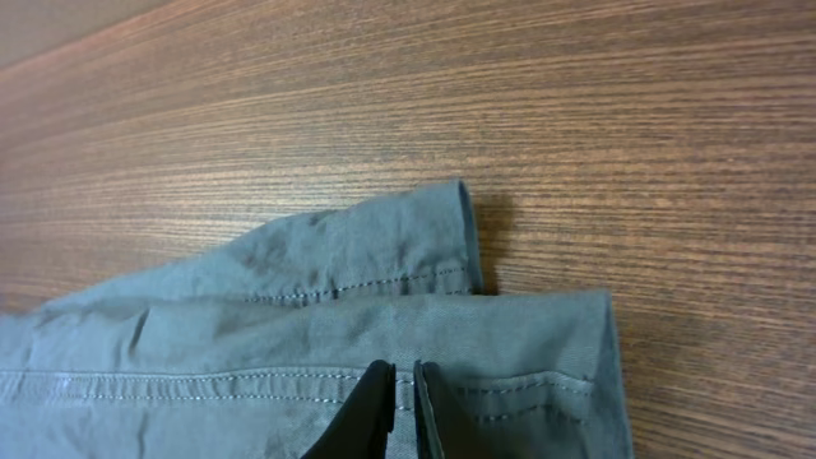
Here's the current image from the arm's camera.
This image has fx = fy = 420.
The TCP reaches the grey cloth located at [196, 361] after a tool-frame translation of 9.2 centimetres left, 5.8 centimetres down and 6.8 centimetres forward.
